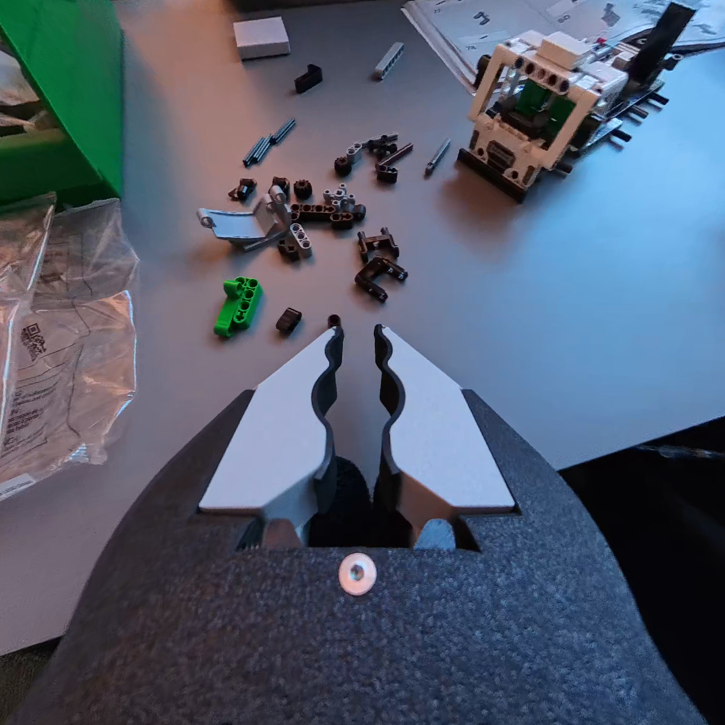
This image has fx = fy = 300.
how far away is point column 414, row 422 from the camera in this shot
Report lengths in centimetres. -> 8.4 cm.
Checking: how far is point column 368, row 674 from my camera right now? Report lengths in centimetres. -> 4.0 cm.
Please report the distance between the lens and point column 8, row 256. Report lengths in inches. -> 6.7 in.
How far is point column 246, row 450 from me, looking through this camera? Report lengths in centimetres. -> 7.6 cm.
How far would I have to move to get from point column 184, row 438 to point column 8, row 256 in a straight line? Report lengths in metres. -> 0.146 m.
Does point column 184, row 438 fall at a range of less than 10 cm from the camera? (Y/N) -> N.
